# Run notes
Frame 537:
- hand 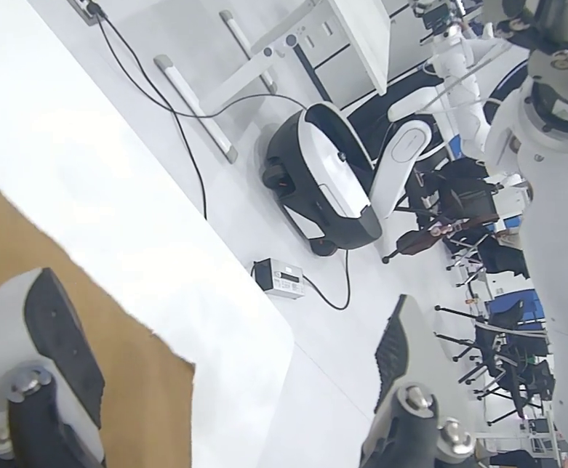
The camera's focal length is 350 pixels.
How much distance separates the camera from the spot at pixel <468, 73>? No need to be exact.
~4 ft

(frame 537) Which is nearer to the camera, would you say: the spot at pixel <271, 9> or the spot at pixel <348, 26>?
the spot at pixel <348, 26>

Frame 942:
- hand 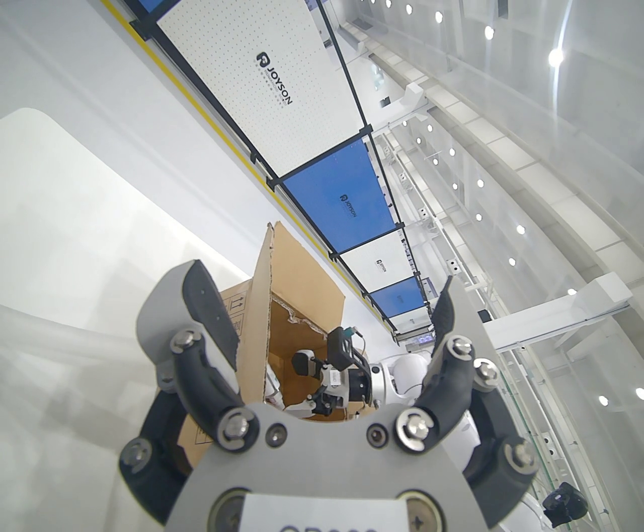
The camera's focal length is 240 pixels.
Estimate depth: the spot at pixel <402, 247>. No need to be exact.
~12 ft

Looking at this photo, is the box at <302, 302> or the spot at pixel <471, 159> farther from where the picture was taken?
the spot at pixel <471, 159>

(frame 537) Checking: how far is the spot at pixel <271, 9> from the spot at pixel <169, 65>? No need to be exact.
~5 ft

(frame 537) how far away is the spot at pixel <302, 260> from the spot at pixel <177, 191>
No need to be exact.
~5 ft

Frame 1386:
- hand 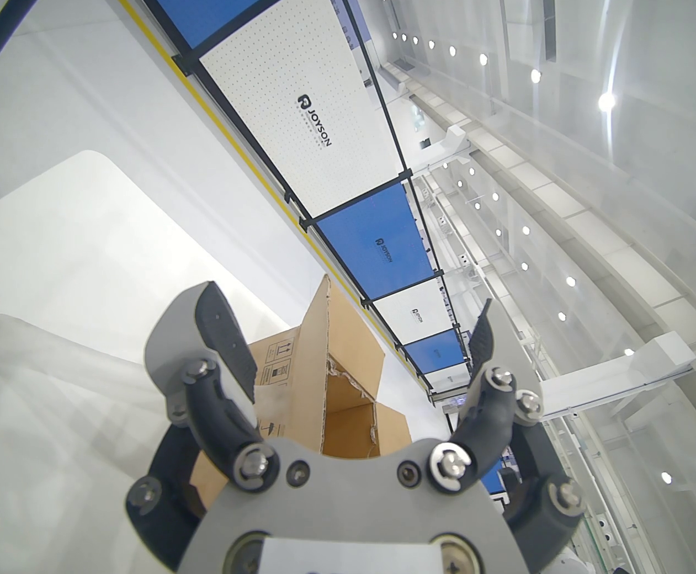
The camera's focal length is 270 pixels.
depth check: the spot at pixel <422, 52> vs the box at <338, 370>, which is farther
the spot at pixel <422, 52>

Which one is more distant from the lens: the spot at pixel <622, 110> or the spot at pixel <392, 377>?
the spot at pixel <622, 110>

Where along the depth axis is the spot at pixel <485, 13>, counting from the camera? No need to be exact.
~23 ft

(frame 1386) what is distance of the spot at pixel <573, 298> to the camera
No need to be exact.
~22 ft

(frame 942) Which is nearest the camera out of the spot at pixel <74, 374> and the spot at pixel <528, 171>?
the spot at pixel <74, 374>

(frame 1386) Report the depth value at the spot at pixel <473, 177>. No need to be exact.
~29 ft

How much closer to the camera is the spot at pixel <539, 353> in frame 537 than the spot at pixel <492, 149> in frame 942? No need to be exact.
10 ft

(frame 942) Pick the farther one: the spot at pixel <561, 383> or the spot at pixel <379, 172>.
the spot at pixel <561, 383>

